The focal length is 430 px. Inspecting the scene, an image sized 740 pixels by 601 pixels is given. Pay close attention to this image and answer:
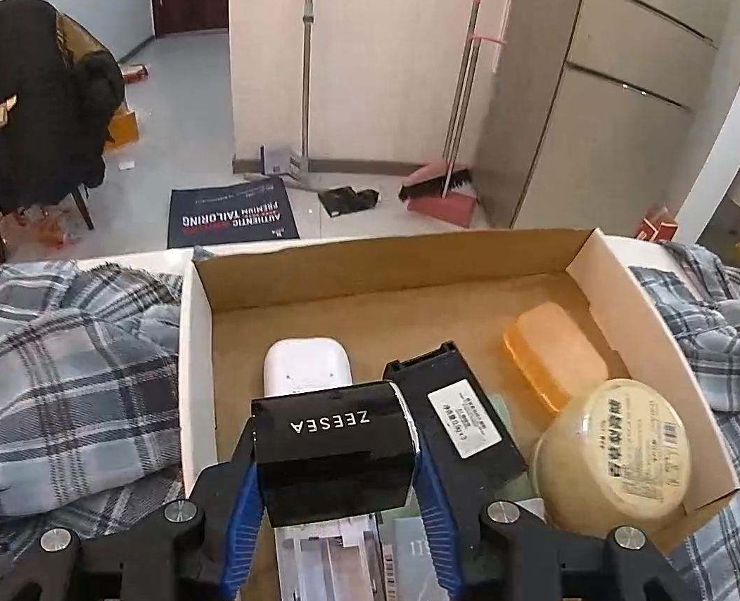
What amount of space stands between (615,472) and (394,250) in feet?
0.48

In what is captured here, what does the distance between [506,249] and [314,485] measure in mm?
183

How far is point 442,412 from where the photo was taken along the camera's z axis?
167mm

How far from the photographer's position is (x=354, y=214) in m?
1.49

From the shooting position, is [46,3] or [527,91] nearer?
[46,3]

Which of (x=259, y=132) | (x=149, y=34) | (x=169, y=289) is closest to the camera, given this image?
(x=169, y=289)

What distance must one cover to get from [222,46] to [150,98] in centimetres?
110.8

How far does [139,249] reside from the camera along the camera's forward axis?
1274mm

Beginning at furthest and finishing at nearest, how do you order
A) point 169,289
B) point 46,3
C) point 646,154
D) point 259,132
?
point 259,132 → point 646,154 → point 46,3 → point 169,289

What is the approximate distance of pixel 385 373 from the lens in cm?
18.0

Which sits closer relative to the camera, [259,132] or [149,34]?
[259,132]

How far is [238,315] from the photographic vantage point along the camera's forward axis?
8.46 inches

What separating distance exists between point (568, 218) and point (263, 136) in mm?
1121

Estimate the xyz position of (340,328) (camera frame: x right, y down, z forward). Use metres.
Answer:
(-0.015, 0.014, 0.220)

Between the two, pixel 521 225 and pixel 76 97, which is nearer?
pixel 76 97

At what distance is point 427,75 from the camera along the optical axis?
4.503 feet

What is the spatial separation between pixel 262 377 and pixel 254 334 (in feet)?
0.08

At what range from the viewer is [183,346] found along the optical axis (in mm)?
156

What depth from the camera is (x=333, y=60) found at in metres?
1.31

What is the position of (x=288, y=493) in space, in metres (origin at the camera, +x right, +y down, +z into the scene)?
(-0.020, 0.048, 0.099)

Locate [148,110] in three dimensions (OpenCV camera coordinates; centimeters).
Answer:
(-120.8, -107.9, 201.1)

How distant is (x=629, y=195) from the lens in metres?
1.23

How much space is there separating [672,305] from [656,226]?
4.592 ft
